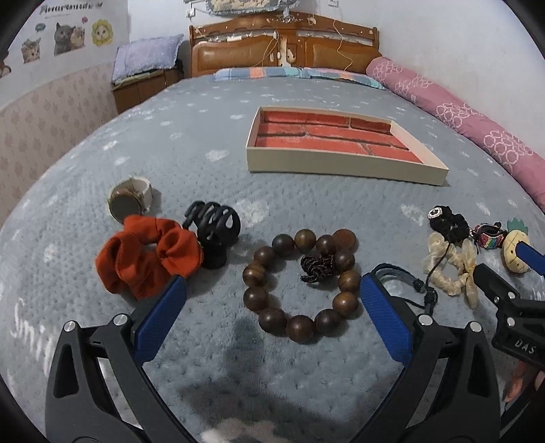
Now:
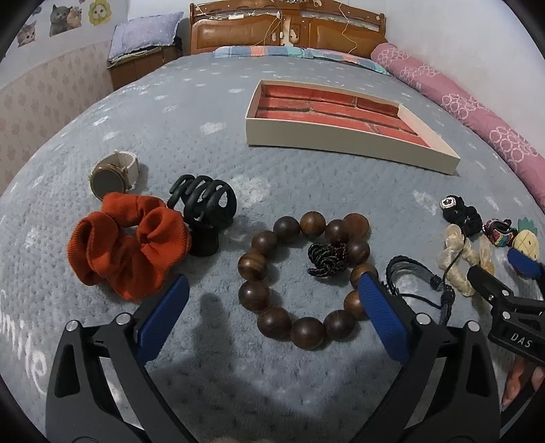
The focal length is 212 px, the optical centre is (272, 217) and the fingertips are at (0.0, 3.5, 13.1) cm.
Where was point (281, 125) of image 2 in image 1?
[278, 153]
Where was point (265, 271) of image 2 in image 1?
[265, 279]
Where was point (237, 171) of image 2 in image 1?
[240, 196]
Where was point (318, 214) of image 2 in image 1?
[309, 231]
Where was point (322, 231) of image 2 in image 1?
[313, 245]
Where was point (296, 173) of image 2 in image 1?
[292, 196]
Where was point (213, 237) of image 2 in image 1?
[221, 252]
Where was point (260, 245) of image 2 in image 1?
[261, 258]
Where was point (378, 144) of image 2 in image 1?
[369, 164]
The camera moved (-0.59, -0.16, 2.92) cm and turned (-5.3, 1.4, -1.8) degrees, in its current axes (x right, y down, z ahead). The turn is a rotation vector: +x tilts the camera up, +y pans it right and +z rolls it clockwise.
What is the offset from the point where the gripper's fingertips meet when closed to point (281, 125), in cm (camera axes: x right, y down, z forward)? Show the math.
In image 1: (278, 153)
Lens distortion: small
Without the rotation = (278, 153) rotated by (5.3, -1.4, 1.8) degrees = (275, 131)
Parallax in x = 275 - 281 = -6 px, too small to triangulate
Depth by eye ≈ 21.8 cm
Right of the camera ≈ 1.0 cm
Down from the camera ≈ -10.1 cm
From the fingertips = (right, down, depth) - fingertips = (1.0, -10.1, 21.8) - (0.0, 3.5, 13.1) = (1.0, -13.6, 8.7) cm
Is that point where the fingertips would close? no
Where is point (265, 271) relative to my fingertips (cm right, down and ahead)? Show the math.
In image 1: (265, 279)
Lens distortion: small
Without the rotation = (265, 279) rotated by (5.3, -1.4, 1.8) degrees = (258, 258)
Parallax in y = 258 - 271 = -13 px
Pixels from centre = 258 - 217 = 41 px
Depth = (focal length * move down - pixels from centre * move ahead) / parallax = (212 * (-0.16) - 41 * 2.92) / (-13) = (-33.92 - 119.72) / (-13) = -153.64 / (-13) = 11.8 cm
Right of the camera = (x - centre x) * depth / focal length = (265 - 272) * 11.8 / 212 = -0.4 cm
Down from the camera = (y - centre y) * depth / focal length = (271 - 217) * 11.8 / 212 = 3.0 cm
From the fingertips = (right, down, depth) - fingertips = (-0.4, 3.0, 11.8) - (0.0, 3.5, 13.1) = (-0.4, -0.5, -1.3) cm
Is that point where the fingertips would close? yes
